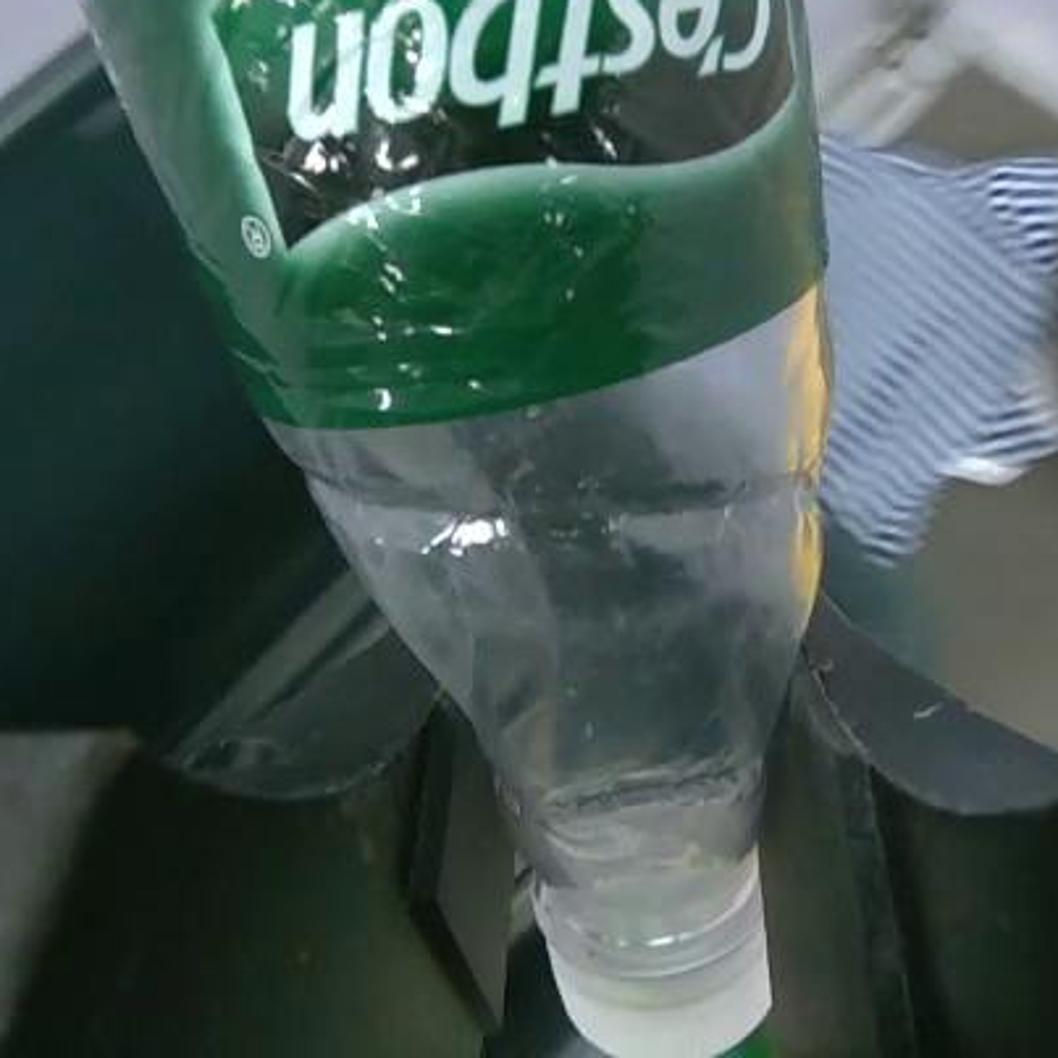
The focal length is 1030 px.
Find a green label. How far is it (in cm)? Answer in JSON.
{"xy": [458, 61], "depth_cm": 6.2}
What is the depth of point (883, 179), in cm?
60.7
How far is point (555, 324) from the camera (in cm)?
7.0
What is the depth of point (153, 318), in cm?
33.8
